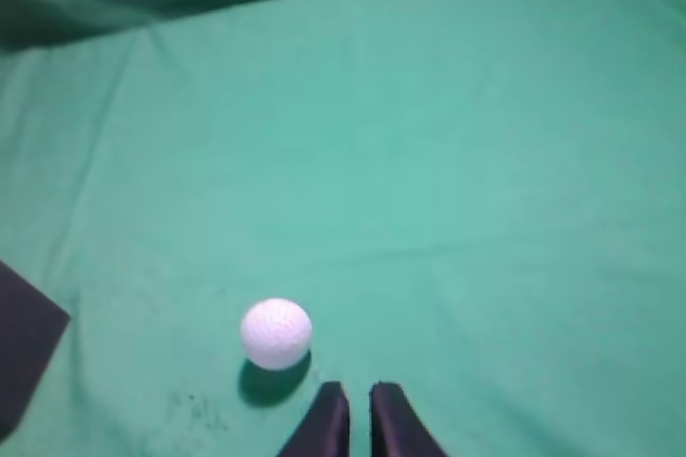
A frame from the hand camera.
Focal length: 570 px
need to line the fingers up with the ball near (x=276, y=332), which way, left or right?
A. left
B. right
A
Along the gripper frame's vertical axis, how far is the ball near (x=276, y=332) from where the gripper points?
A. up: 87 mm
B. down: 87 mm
B
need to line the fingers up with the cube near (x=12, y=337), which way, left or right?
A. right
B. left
B
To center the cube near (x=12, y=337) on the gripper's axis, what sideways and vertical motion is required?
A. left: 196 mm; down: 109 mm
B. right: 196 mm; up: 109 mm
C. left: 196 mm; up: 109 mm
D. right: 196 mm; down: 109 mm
A
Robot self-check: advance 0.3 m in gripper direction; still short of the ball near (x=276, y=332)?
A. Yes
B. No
B
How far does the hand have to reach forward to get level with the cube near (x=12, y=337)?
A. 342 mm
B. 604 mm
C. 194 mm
C
